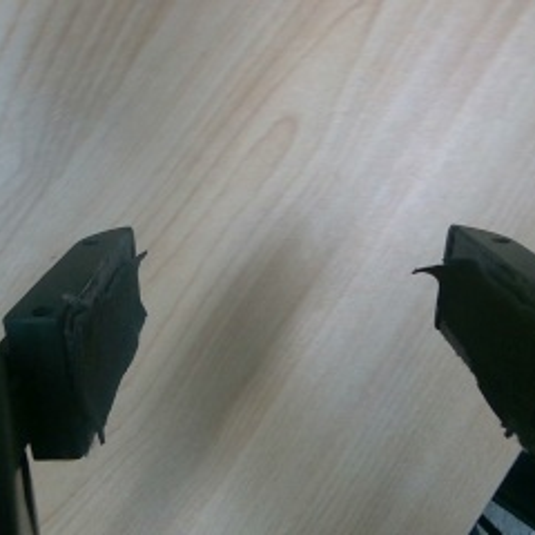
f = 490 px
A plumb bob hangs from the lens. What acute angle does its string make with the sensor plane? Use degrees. 81 deg
